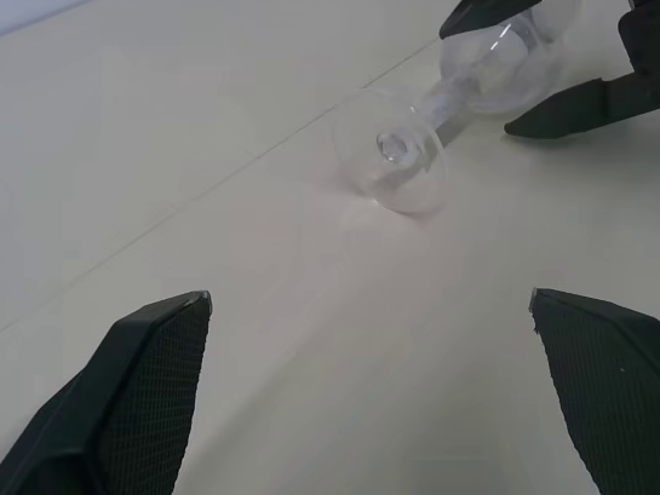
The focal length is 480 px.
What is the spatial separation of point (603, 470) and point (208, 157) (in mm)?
276

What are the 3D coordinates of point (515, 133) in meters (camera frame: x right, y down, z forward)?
(0.106, -0.065, 0.274)

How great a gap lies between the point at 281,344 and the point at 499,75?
195 mm

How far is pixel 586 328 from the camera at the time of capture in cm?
8.1

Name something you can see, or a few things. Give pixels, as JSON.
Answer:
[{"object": "wine glass", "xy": [399, 162]}]

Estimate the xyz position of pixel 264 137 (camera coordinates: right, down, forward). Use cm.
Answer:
(-4.3, -7.2, 31.4)

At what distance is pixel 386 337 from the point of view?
0.669ft

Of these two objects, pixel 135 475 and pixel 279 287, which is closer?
pixel 135 475

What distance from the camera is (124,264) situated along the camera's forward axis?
0.250 m

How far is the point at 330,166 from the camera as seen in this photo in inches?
11.32

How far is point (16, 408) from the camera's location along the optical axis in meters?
0.200

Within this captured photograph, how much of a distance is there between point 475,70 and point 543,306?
0.210 m

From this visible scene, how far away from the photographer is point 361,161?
268mm

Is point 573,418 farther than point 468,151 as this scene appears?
No

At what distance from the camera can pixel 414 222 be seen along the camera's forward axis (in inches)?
9.85

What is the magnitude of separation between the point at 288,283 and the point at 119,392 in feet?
0.553

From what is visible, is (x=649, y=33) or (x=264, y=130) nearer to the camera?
(x=649, y=33)

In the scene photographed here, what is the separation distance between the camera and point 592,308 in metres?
0.082
